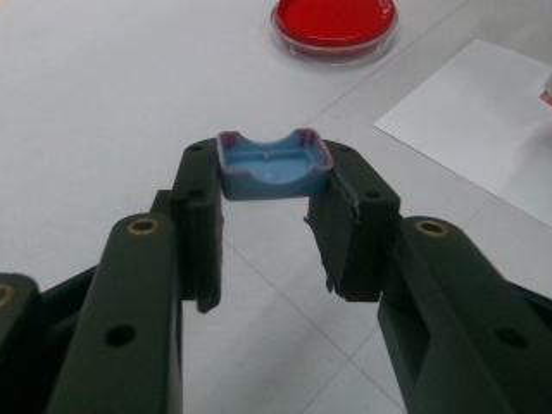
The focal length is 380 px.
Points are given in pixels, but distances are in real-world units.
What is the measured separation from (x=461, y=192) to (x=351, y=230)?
0.12m

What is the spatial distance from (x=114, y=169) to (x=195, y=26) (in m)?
0.14

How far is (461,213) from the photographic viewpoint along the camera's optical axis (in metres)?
0.17

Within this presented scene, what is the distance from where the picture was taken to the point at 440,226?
0.262ft

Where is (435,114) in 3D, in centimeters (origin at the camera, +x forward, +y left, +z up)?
(20.8, -8.5, 4.9)

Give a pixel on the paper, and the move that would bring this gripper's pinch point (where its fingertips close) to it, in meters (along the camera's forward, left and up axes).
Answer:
(497, 147), offset (0.086, -0.114, 0.025)

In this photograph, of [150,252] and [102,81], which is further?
[102,81]

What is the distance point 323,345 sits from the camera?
0.457 ft

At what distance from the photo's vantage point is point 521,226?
168mm

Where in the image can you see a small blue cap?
(273, 163)

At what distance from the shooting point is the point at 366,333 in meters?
0.14

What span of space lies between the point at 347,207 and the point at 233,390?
0.09m

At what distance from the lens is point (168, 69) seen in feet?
0.78

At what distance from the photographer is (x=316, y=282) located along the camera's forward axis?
15.4cm

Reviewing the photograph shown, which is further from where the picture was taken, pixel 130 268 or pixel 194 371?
pixel 194 371

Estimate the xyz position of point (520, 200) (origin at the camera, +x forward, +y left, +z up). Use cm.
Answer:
(17.5, -10.8, 0.3)

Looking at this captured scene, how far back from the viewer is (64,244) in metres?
0.16

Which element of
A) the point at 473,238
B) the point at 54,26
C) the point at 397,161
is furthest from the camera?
the point at 54,26

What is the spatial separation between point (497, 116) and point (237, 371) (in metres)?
0.18
